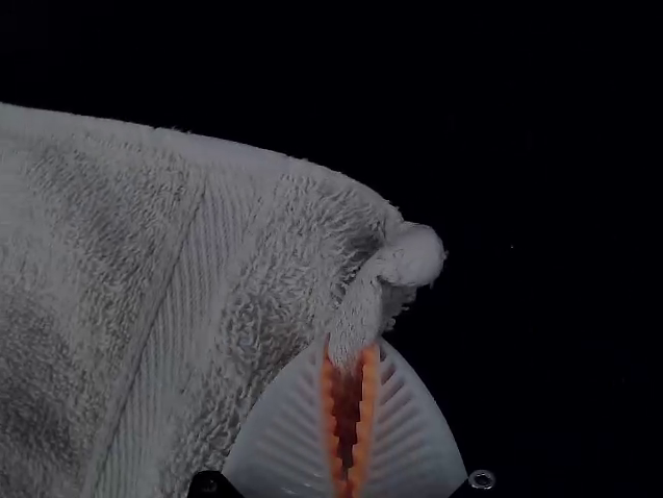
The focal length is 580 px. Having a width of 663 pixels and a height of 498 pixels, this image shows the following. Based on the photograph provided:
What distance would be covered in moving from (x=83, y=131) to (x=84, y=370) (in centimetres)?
7.5

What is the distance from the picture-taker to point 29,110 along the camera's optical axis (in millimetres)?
174

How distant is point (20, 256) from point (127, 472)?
0.07 metres

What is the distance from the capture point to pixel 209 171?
142mm

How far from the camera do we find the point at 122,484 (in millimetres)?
117

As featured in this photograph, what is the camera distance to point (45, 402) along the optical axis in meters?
0.13

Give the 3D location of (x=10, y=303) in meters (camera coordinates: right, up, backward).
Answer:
(-0.089, -0.015, -0.136)

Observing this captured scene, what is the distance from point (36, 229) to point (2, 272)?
17 mm

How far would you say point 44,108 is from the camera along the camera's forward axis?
0.17 metres

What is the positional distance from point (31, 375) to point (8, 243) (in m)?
0.04

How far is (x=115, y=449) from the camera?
120mm

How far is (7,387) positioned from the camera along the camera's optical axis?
0.419 ft

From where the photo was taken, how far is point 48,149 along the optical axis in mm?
159

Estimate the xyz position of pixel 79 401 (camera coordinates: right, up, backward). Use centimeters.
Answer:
(-6.2, -3.7, -12.5)

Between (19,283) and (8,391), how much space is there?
0.03 m

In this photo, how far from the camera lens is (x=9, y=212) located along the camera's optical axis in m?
0.15

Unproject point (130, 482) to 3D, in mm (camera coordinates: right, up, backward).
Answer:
(-47, -55, -117)
